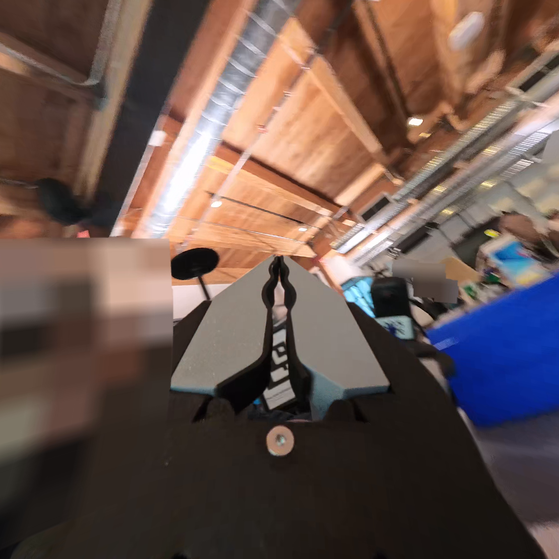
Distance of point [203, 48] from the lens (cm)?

179.0 cm

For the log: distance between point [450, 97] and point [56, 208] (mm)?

5220 mm

